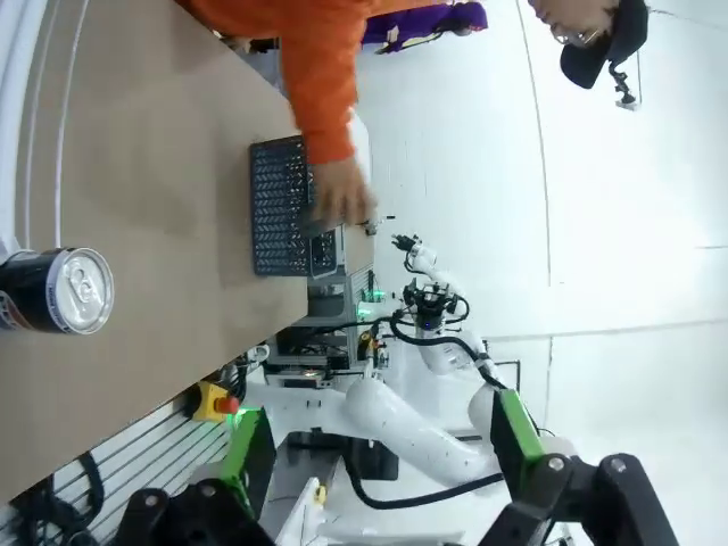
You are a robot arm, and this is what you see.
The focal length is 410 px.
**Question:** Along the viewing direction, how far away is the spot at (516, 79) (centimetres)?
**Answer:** 389.9 centimetres, roughly.

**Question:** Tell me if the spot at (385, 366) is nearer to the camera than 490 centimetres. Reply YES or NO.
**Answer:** YES.

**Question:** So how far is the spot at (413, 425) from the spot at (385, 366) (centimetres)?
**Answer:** I get 220.1 centimetres.

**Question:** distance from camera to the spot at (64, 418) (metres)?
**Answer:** I'd estimate 0.325 metres.

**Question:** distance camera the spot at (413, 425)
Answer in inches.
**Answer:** It's about 34.8 inches away.

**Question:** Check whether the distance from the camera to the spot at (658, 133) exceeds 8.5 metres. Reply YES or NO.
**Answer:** NO.

